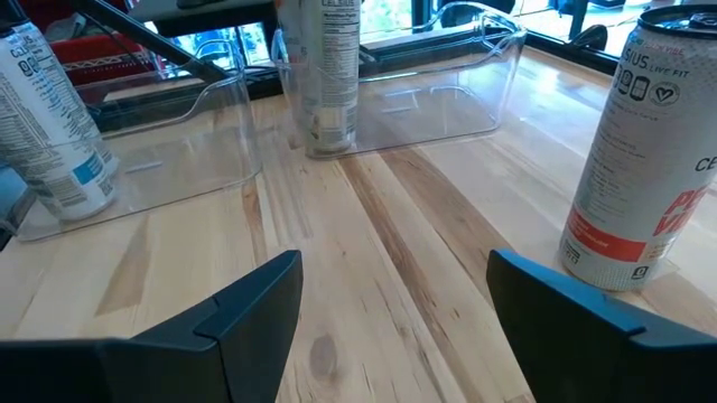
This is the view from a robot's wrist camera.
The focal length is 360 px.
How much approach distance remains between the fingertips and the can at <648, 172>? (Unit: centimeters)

7.7 cm

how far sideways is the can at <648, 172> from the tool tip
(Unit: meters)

0.130 m right

